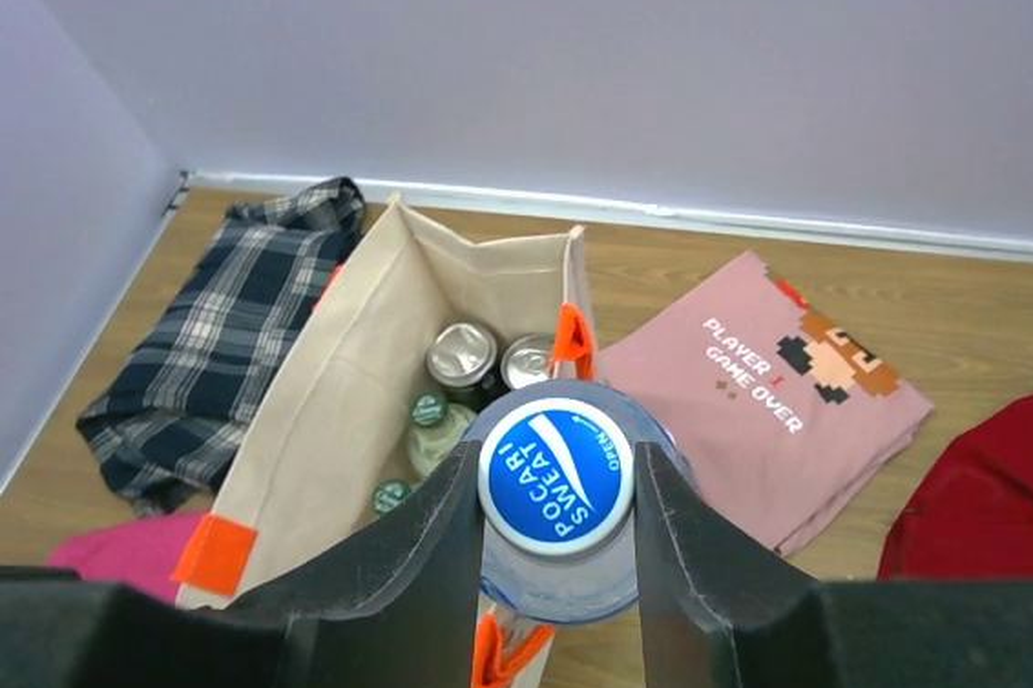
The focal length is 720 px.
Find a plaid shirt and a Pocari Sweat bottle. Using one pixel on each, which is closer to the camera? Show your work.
Plaid shirt: at (165, 429), depth ≈ 67.3 cm
Pocari Sweat bottle: at (557, 438), depth ≈ 13.1 cm
Depths: 13.1 < 67.3
Closer: Pocari Sweat bottle
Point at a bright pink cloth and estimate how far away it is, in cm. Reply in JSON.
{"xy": [135, 553], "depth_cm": 61.8}
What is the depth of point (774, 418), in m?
0.639
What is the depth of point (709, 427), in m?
0.640
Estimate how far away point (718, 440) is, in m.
0.634
